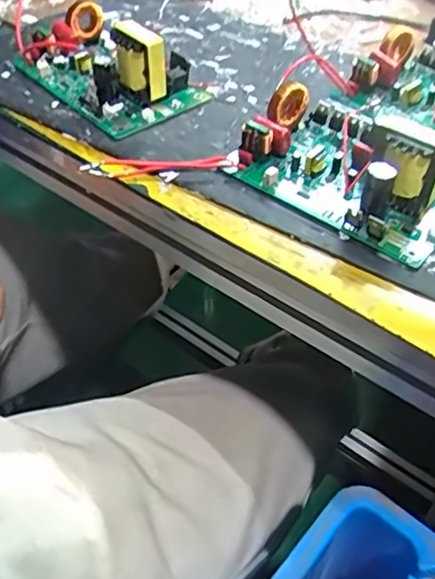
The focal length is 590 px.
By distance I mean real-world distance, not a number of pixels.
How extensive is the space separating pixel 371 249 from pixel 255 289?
7.9 centimetres

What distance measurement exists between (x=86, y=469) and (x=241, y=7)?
49.9 cm

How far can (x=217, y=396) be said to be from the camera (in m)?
0.488

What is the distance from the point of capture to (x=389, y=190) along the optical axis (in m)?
0.346

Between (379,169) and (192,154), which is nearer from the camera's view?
(379,169)

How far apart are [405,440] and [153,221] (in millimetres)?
620

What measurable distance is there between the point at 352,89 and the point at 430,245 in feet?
0.560

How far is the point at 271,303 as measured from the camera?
37.7cm

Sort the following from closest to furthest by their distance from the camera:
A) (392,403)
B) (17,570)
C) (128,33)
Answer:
(17,570) < (128,33) < (392,403)

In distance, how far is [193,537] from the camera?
1.294ft

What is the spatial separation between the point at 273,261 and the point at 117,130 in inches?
6.71

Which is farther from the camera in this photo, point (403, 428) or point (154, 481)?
point (403, 428)

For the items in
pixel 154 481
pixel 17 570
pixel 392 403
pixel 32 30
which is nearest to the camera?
pixel 17 570

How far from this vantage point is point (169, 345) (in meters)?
1.243

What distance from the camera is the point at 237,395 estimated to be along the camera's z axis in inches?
19.18

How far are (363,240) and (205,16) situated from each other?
13.69 inches

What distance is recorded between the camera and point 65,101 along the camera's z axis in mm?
459

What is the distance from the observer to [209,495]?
40.8 centimetres

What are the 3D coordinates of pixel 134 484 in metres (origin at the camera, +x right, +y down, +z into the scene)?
(-0.052, 0.123, 0.378)

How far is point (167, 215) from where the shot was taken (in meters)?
0.386

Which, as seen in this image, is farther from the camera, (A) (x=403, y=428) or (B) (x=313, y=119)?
(A) (x=403, y=428)

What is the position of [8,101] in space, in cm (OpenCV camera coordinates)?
(-16.5, -14.9, 46.6)

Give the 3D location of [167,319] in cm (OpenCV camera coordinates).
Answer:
(-9.3, 5.6, 110.7)
